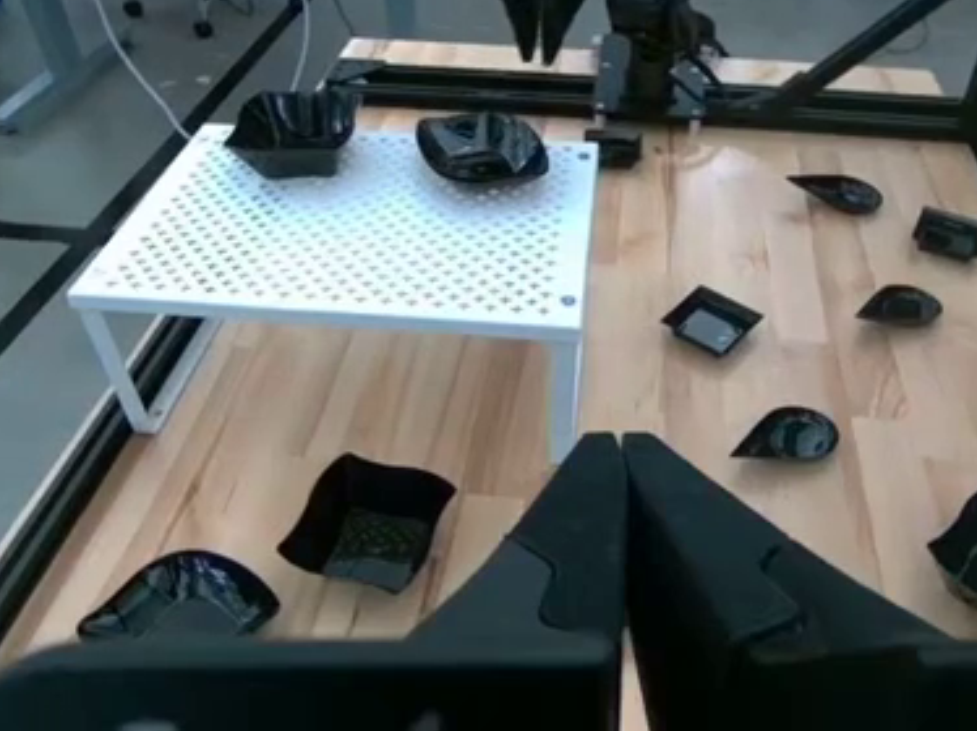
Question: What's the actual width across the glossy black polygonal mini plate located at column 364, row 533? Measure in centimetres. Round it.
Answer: 8 centimetres

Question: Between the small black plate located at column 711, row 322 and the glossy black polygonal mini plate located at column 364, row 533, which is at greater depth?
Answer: The small black plate

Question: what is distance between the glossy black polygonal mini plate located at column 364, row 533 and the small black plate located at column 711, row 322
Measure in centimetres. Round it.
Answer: 33 centimetres

